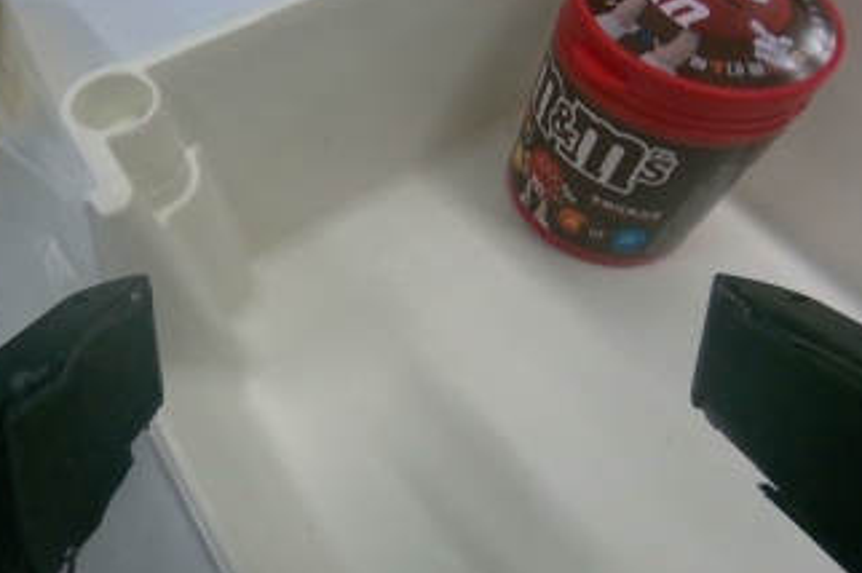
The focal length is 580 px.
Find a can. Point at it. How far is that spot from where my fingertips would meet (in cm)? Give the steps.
Where the fingertips would meet: at (422, 298), depth: about 11.2 cm
Can: at (694, 54), depth: about 12.9 cm
Forward = object depth - fingertip depth = 12.9 - 11.2 = 1.7 cm
Right of the fingertips: about 6.2 cm
Down from the fingertips: about -5.3 cm
Straight-line distance = sqrt(forward^2 + right^2 + down^2) = sqrt(1.7^2 + 6.2^2 + (-5.3)^2) = 8.3 cm
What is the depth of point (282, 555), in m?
0.141
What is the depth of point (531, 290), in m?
0.182
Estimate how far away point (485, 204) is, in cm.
19.8
